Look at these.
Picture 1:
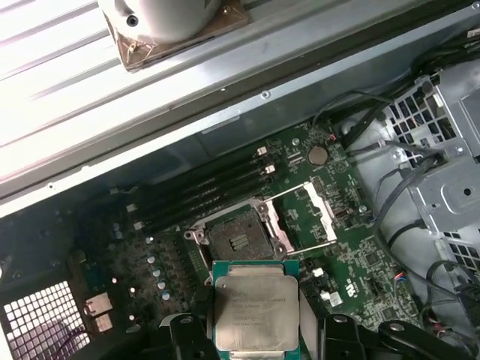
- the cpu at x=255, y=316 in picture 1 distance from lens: 15.2 cm
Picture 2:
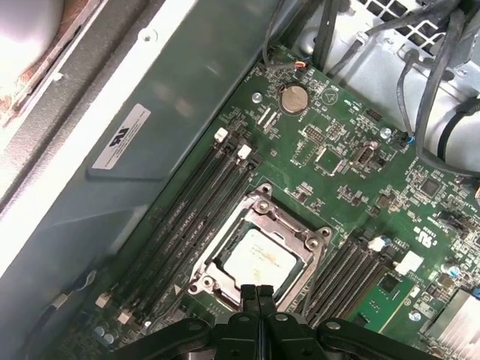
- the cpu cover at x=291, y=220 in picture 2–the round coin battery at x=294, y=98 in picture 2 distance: 9.0 cm
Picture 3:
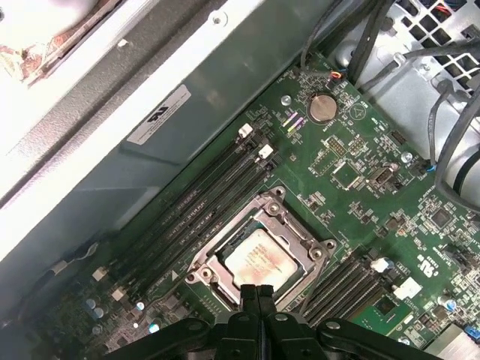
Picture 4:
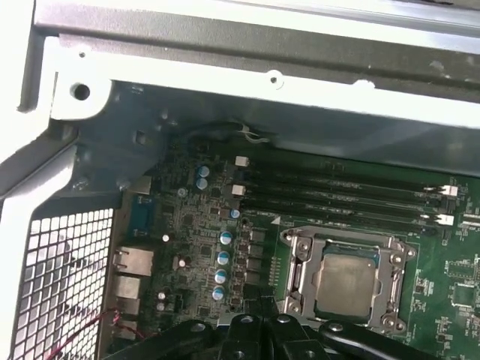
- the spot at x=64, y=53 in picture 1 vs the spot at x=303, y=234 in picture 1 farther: the spot at x=64, y=53 in picture 1
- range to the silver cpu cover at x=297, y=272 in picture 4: 21.9 cm
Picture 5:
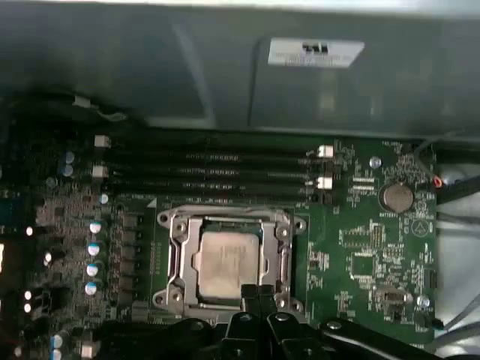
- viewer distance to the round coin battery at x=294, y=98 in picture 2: 21.9 cm
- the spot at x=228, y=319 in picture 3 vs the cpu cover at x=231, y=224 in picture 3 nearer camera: the spot at x=228, y=319 in picture 3
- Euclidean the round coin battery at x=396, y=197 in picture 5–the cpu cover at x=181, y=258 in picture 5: 15.3 cm
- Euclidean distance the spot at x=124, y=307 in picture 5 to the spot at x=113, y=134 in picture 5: 12.1 cm
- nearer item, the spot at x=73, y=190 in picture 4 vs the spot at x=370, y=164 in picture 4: the spot at x=73, y=190 in picture 4
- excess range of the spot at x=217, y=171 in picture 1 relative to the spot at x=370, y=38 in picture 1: 14.6 cm
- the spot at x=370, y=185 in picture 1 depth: 33.3 cm
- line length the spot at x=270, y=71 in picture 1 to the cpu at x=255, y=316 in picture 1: 13.7 cm
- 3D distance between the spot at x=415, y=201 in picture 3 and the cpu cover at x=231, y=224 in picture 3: 14.1 cm
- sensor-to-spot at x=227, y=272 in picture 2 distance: 22.1 cm
